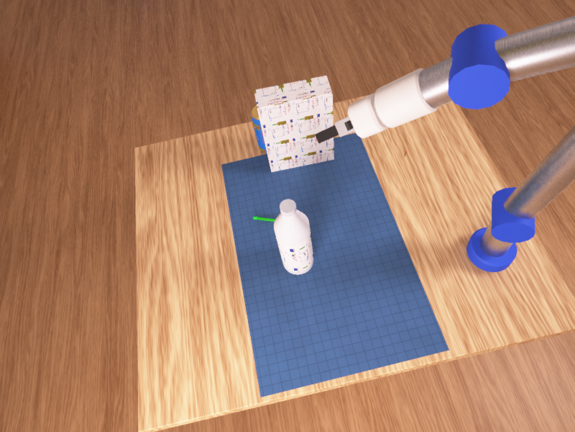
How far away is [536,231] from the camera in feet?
5.625

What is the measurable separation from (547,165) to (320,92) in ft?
1.515

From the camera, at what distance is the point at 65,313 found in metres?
1.743

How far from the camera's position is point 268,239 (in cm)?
101.3

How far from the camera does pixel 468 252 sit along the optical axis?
0.925m

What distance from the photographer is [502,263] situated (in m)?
0.885

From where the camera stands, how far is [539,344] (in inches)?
58.72

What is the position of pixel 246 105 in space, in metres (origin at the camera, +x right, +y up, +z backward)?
(-0.212, 0.576, -2.263)

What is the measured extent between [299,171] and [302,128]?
0.452 feet

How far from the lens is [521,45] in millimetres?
508

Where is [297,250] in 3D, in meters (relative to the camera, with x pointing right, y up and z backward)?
(0.021, -0.069, -0.864)

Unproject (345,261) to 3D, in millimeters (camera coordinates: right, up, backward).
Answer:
(128, -101, -962)

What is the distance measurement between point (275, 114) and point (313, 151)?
6.56 inches

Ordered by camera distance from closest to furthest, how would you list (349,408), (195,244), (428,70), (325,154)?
(428,70) → (195,244) → (325,154) → (349,408)

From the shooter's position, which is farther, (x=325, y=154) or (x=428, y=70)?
(x=325, y=154)

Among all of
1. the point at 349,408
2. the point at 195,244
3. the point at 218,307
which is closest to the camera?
the point at 218,307

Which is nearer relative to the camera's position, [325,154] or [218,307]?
[218,307]

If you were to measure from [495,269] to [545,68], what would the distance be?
499mm

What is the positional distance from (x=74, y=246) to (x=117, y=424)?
31.33 inches

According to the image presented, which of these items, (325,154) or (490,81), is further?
(325,154)

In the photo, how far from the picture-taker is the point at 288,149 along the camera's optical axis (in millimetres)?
1055

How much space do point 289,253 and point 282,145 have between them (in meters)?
0.295

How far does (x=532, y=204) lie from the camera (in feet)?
2.387
